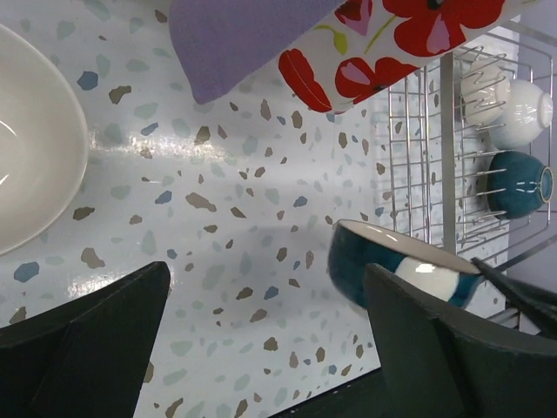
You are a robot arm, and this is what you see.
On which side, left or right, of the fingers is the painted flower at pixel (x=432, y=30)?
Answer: Right
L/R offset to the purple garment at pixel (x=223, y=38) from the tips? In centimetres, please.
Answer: Left 1.9 centimetres
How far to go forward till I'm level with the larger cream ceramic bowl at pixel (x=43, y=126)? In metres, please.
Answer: 0.083 metres
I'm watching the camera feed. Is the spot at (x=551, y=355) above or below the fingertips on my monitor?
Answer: Below
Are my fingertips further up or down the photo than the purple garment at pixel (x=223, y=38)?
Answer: Down
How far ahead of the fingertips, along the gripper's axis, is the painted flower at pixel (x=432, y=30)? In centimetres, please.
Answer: 10.1 centimetres
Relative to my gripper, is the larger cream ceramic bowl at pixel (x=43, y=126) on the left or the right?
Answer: Left
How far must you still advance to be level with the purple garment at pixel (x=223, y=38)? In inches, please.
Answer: 3.2 inches
